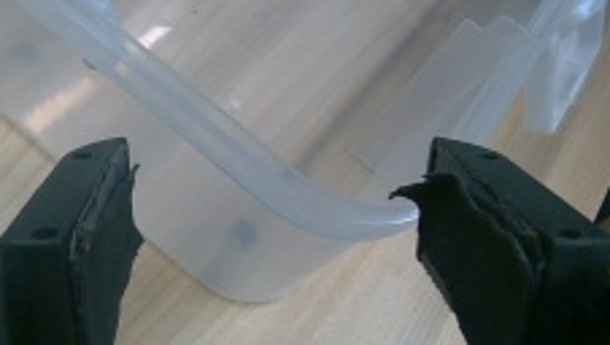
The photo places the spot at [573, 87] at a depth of 25.9 cm.
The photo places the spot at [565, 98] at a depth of 25.6 cm.
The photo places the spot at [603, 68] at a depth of 36.5 cm.
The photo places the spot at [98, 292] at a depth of 8.2 cm.
